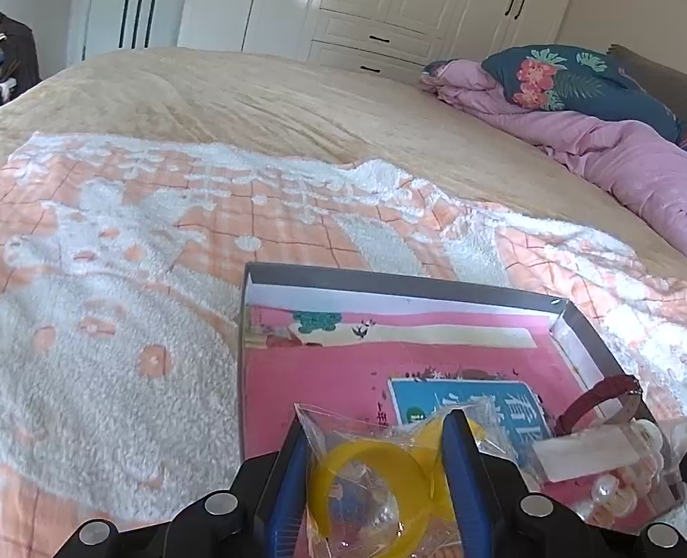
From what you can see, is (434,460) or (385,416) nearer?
(434,460)

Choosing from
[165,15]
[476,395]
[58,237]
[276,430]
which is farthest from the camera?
[165,15]

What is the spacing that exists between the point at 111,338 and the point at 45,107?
2.145 feet

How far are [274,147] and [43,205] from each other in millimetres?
349

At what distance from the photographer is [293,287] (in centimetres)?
31.5

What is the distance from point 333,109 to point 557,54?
2.759 ft

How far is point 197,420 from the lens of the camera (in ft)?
0.76

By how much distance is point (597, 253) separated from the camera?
0.61 metres

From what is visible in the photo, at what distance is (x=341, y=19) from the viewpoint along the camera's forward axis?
2.26 m

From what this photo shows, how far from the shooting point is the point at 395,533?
0.11 meters

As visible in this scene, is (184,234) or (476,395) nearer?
(476,395)

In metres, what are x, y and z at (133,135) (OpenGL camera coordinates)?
(-0.315, 0.219, -0.564)

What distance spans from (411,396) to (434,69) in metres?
1.50

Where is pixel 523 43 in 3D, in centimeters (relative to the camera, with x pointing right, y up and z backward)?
(117.7, 163.8, -243.4)

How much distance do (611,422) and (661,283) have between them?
43.3cm

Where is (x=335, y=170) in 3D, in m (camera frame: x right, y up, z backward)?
(-0.013, 0.150, -0.580)

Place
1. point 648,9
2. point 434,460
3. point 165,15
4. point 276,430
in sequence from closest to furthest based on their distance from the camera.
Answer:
point 434,460 < point 276,430 < point 648,9 < point 165,15

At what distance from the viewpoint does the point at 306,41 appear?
231.3 cm

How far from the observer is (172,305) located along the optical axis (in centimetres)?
29.7

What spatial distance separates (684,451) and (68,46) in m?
3.70

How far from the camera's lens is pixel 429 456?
0.389ft

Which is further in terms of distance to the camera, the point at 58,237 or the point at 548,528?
the point at 58,237

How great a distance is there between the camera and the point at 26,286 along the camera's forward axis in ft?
0.89
